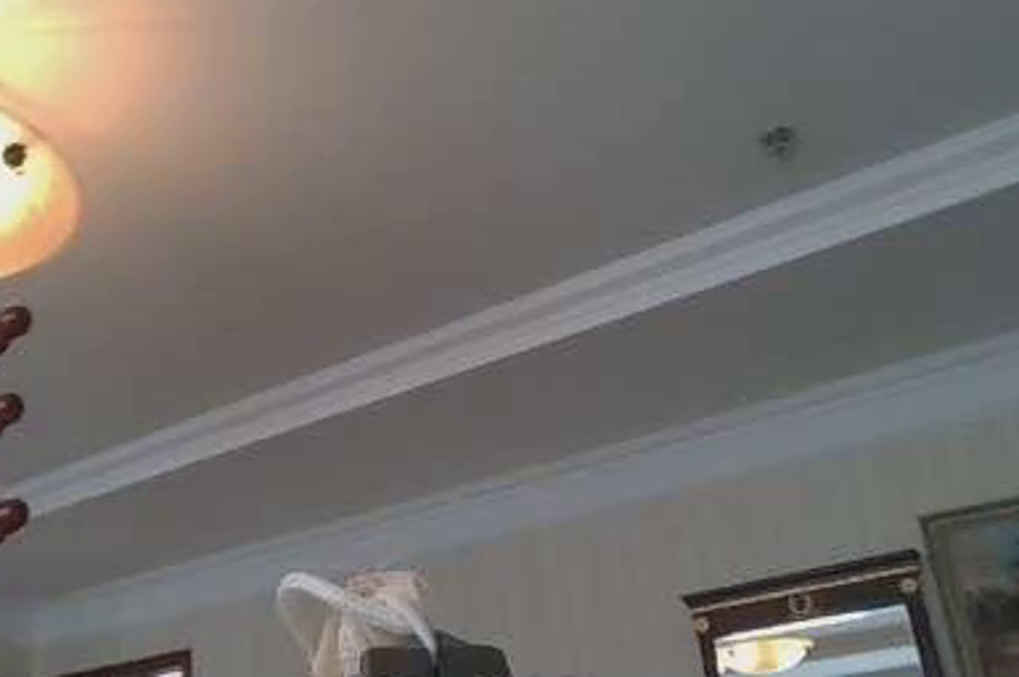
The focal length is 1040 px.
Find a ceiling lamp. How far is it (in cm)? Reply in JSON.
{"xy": [753, 657], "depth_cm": 337.4}
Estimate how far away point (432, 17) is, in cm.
203.1
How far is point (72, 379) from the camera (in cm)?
336.1
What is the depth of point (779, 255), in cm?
272.1
